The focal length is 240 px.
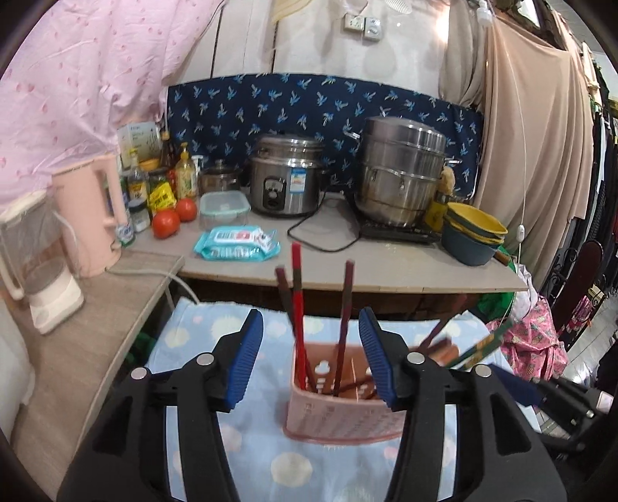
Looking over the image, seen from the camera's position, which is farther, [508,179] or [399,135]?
[508,179]

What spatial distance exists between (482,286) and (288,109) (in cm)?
92.3

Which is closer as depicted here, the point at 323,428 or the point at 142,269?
the point at 323,428

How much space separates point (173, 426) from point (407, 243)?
0.751m

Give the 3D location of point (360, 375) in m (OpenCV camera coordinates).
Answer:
(0.057, 0.141, 0.239)

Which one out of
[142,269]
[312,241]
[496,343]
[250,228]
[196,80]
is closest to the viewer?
[496,343]

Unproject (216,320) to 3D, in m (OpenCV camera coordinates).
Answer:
(-0.165, 0.125, 0.388)

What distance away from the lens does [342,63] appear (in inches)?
31.88

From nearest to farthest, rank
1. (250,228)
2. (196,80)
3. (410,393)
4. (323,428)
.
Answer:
1. (410,393)
2. (323,428)
3. (250,228)
4. (196,80)

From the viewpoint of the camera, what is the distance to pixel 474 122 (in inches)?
31.05

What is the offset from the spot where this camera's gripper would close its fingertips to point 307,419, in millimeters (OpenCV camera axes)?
(-2, 135, 65)

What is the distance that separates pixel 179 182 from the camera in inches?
29.66

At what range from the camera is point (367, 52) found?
2.547 ft

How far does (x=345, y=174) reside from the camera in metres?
1.002

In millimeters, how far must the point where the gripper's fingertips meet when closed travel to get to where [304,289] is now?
391

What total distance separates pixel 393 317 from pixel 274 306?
422mm

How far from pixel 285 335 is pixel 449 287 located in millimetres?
429

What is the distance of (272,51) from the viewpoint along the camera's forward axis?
770 mm

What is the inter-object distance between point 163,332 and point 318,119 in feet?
2.907

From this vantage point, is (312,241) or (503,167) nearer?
(312,241)

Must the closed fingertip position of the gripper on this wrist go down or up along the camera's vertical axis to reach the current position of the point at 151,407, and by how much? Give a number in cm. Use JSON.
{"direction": "down", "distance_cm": 1.8}

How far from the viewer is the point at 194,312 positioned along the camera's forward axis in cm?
39.8

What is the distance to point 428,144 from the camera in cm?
55.1

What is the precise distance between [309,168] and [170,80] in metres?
0.799

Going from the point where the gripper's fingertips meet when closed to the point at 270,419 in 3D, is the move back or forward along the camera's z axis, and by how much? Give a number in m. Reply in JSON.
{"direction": "forward", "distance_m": 0.120}

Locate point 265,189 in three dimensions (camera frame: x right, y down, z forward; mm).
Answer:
(-134, -187, 698)

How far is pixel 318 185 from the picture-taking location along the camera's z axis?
2.514ft
